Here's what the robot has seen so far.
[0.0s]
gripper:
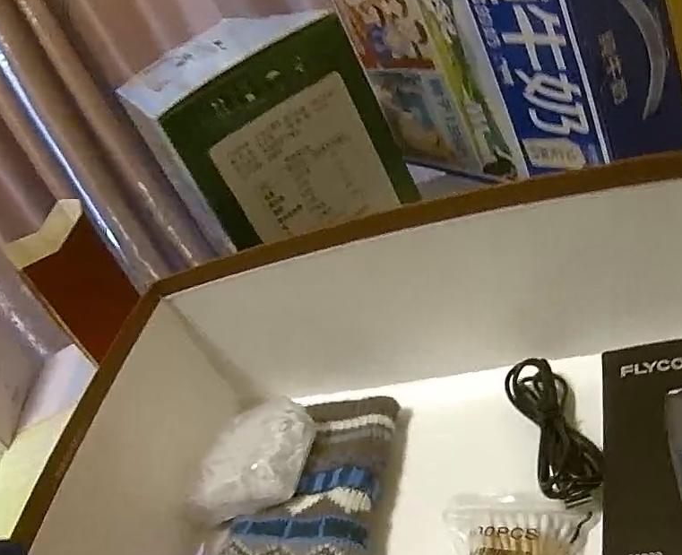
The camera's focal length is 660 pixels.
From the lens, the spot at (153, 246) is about 149cm away.
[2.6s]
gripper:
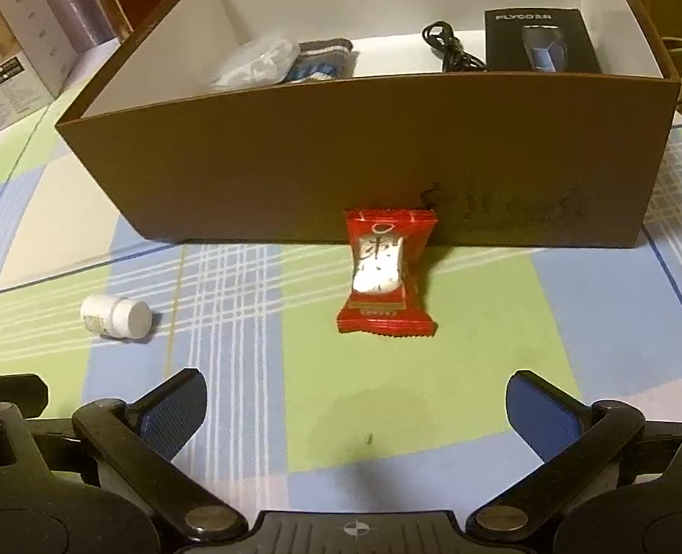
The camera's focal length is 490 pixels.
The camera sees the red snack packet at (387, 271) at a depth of 25cm.
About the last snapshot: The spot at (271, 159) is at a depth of 25cm.
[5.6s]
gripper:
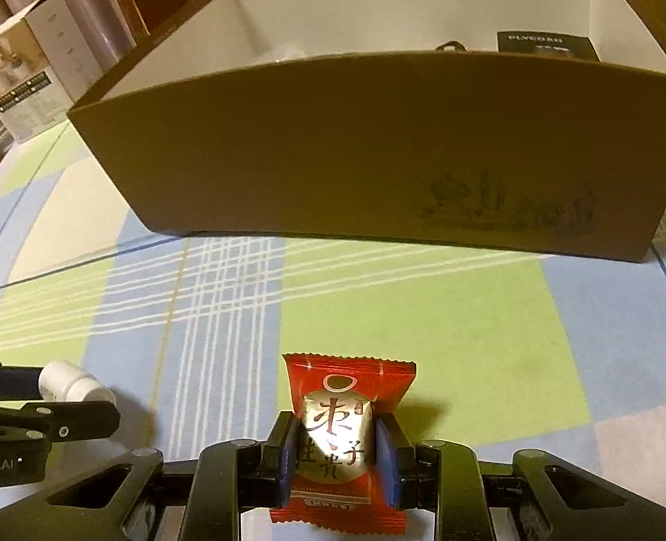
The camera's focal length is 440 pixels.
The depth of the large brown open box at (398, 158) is 21cm.
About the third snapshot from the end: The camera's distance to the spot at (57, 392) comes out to 63cm.
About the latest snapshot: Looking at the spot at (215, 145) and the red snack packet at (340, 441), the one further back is the spot at (215, 145).
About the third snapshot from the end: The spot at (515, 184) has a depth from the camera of 30cm.
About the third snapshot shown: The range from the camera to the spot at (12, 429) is 13cm.
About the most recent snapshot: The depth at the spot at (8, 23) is 45cm.
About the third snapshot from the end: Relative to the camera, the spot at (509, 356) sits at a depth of 36cm.
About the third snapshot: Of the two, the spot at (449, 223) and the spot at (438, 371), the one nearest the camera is the spot at (438, 371).
